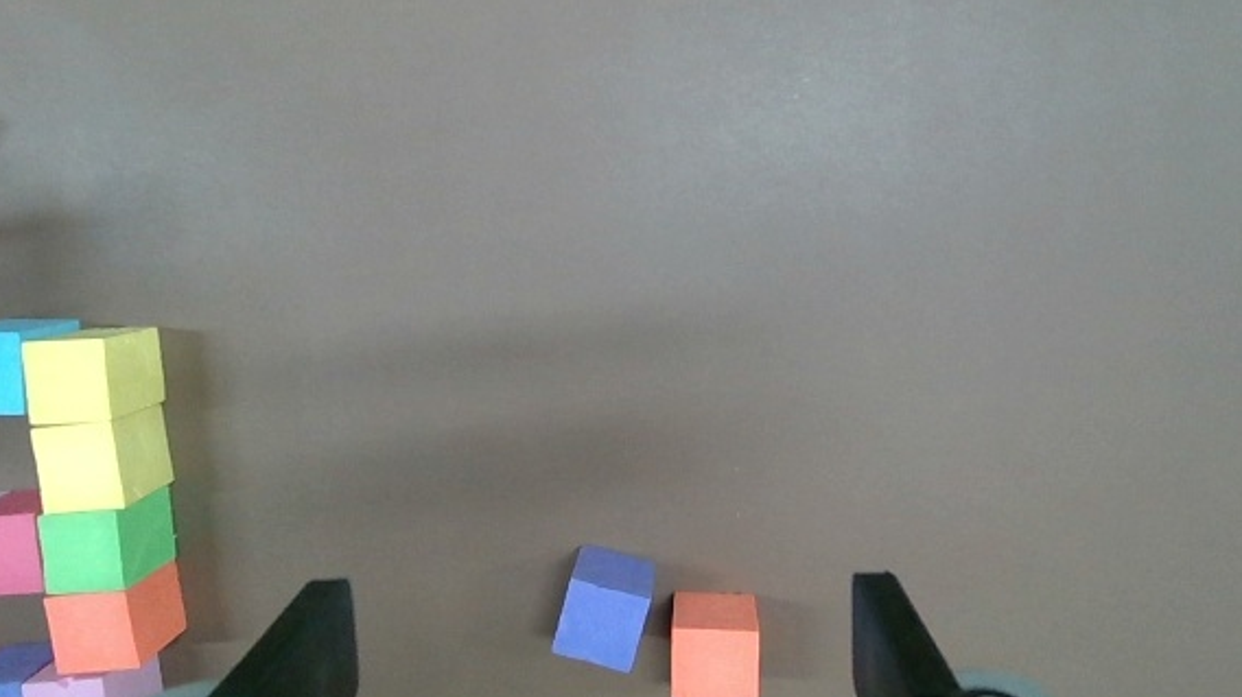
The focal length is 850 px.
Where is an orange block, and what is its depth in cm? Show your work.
Location: (716, 623)
Edge pixels: (672, 651), (757, 651)
Apparent size = 757 - 672 = 85 px
Physical size ~ 6.0 cm
Depth = focal length * physical size / apparent size = 850 * 6.0 / 85 = 60.0 cm
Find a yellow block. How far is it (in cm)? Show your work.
Location: (90, 374)
Edge pixels: (89, 330), (98, 421)
Apparent size = sqrt((98 - 89)**2 + (421 - 330)**2) = 91 px
Physical size ~ 6.4 cm
Depth = focal length * physical size / apparent size = 850 * 6.4 / 91 = 59.8 cm
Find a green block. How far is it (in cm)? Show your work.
Location: (103, 549)
Edge pixels: (101, 510), (119, 589)
Apparent size = sqrt((119 - 101)**2 + (589 - 510)**2) = 81 px
Physical size ~ 5.9 cm
Depth = focal length * physical size / apparent size = 850 * 5.9 / 81 = 61.9 cm
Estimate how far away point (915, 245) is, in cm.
62.1
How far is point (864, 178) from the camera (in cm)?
61.8
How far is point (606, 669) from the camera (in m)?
0.66
